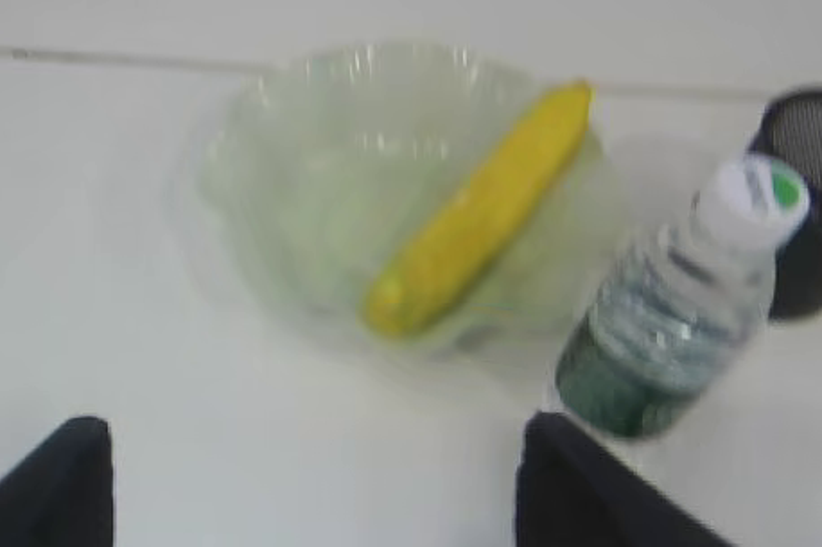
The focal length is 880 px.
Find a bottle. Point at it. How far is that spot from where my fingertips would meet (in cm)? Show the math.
Where the fingertips would meet: pixel (315, 478), depth: about 12.0 cm
Bottle: pixel (682, 302), depth: about 33.4 cm
Ahead = object depth - fingertip depth = 33.4 - 12.0 = 21.4 cm
Right of the fingertips: about 14.2 cm
Down from the fingertips: about -1.0 cm
Distance = sqrt(ahead^2 + right^2 + down^2) = sqrt(21.4^2 + 14.2^2 + (-1.0)^2) = 25.7 cm
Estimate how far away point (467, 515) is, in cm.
40.6
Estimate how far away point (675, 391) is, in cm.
37.0
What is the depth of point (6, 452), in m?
0.422
